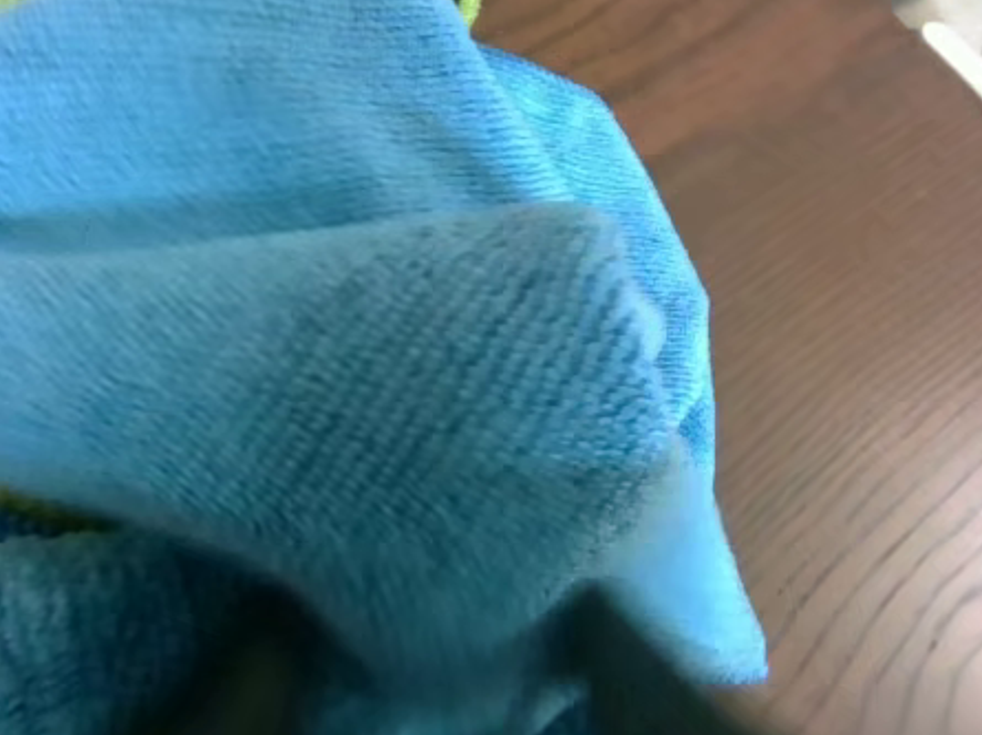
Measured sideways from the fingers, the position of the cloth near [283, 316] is 15mm left.
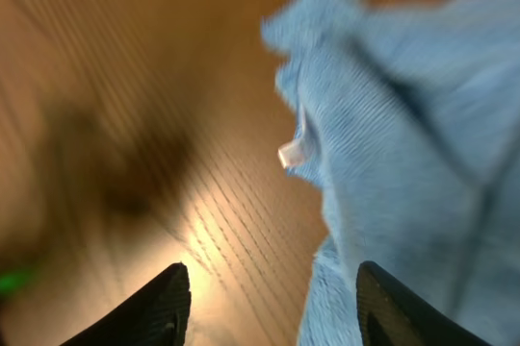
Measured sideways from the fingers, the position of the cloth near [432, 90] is 94mm right.
